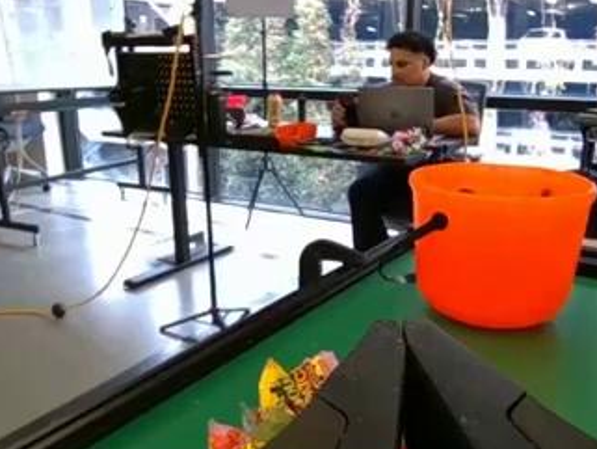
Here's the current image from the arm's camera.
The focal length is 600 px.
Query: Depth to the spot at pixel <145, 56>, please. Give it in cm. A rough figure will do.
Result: 241 centimetres.
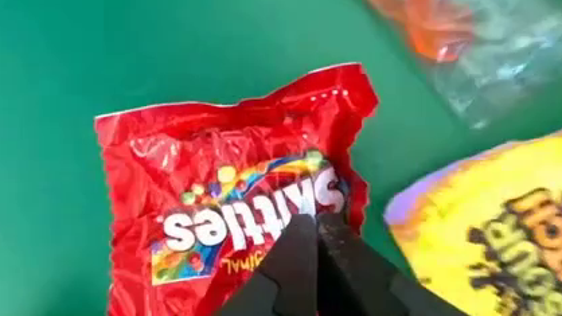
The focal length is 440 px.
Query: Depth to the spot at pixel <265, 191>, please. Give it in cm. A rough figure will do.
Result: 12 centimetres.
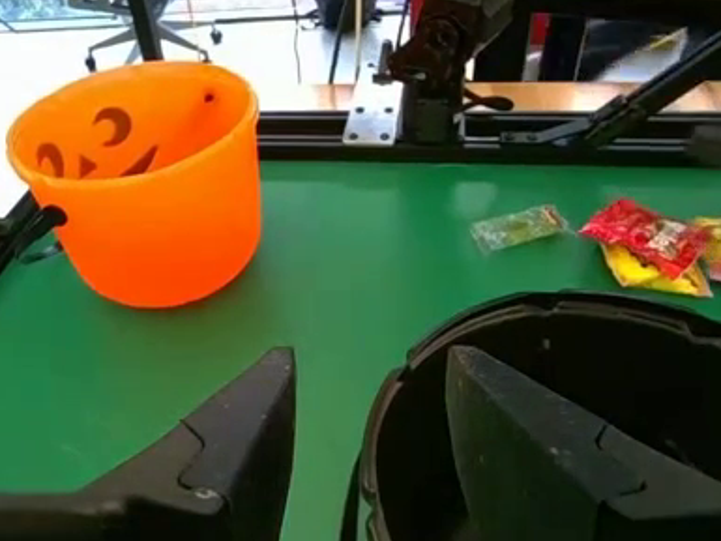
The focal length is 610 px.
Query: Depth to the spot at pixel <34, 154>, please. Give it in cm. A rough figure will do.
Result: 41 centimetres.
